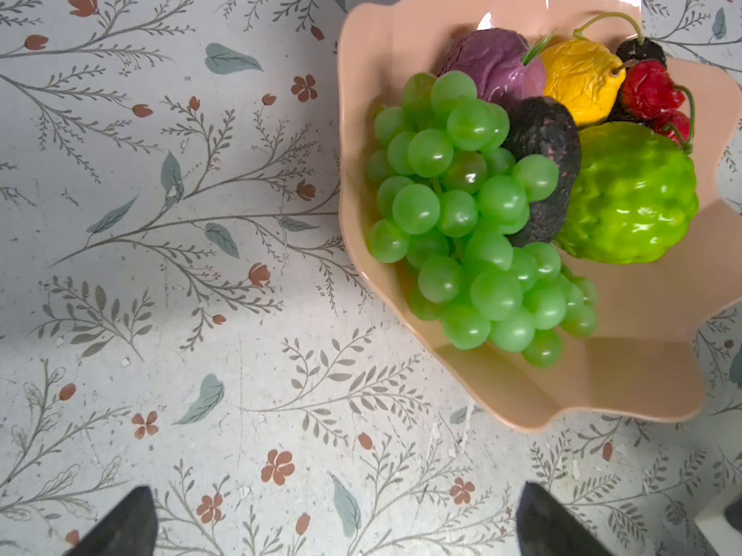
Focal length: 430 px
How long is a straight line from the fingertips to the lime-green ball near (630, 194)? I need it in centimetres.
Approximately 19.8 centimetres.

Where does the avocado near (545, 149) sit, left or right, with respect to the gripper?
Right.

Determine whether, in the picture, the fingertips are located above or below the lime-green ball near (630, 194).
Below.

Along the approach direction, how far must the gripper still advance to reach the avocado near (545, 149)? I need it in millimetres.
Approximately 127 millimetres.

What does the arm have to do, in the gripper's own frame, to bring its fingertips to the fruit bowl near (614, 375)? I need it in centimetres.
14.7 centimetres right, then 5.9 centimetres down, then 11.0 centimetres forward.

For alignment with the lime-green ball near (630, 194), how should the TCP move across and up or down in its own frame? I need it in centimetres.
14.4 centimetres right, then 2.4 centimetres up.

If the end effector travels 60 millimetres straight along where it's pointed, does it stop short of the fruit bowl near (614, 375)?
Yes.

